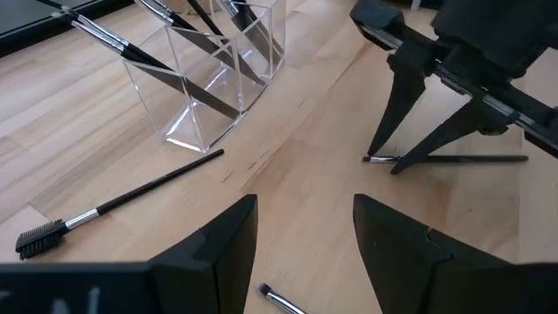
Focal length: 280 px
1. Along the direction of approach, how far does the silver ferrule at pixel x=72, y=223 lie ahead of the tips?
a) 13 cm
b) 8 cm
b
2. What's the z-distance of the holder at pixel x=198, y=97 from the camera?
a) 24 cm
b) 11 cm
a
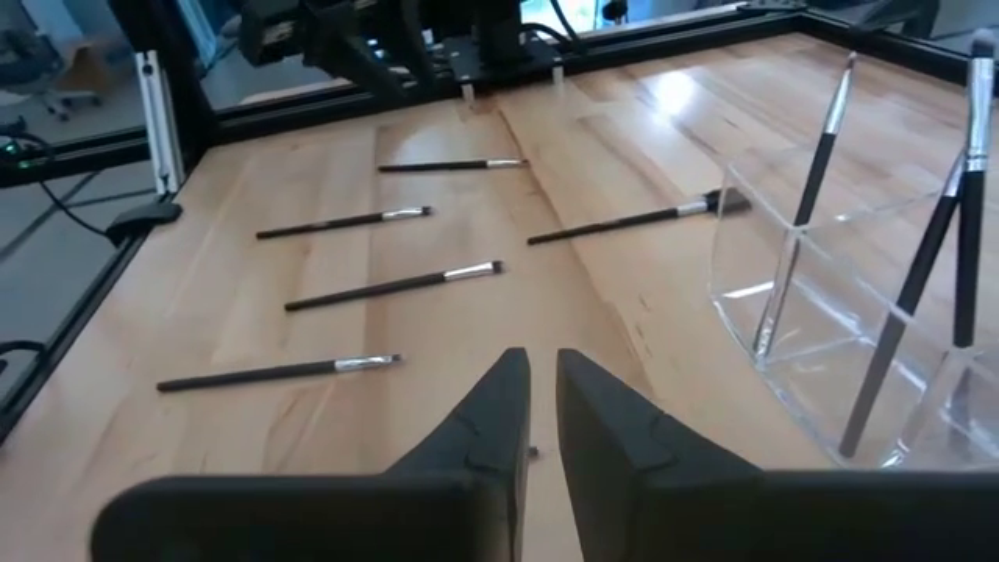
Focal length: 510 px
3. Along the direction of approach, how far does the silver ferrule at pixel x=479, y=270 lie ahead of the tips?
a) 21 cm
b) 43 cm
a
